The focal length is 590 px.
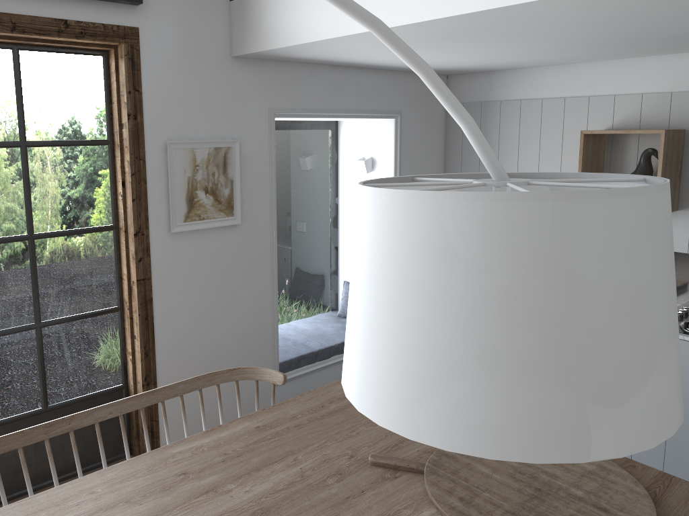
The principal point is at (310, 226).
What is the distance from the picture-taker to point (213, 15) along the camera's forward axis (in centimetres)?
311

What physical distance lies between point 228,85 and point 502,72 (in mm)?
1991

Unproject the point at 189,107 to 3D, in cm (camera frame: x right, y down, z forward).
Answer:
(-63, -62, 309)

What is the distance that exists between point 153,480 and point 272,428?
1.45 feet

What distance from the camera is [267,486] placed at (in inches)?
66.6

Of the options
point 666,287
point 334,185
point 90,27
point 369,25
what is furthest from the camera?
point 334,185

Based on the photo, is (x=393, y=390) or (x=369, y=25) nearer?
(x=393, y=390)

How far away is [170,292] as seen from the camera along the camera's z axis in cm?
314

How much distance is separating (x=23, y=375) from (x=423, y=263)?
107 inches

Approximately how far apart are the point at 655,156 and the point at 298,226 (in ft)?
7.67

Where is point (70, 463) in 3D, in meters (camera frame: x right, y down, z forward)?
(-1.22, 1.21, 3.04)

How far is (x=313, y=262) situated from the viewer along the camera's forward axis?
15.0 feet

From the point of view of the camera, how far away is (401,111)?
13.6ft

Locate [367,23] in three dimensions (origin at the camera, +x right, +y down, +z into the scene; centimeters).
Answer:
(7, -26, 77)

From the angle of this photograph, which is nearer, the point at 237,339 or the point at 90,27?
the point at 90,27

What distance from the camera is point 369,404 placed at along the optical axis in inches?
29.4

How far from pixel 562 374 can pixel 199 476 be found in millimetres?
1392

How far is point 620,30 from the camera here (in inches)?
97.7

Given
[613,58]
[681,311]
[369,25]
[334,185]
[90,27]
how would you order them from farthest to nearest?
[334,185] → [613,58] → [681,311] → [90,27] → [369,25]

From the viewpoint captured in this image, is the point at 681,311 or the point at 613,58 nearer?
the point at 681,311

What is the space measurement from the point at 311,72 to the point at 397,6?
1321 millimetres

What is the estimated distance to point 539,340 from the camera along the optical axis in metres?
0.63

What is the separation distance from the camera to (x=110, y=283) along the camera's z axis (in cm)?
307
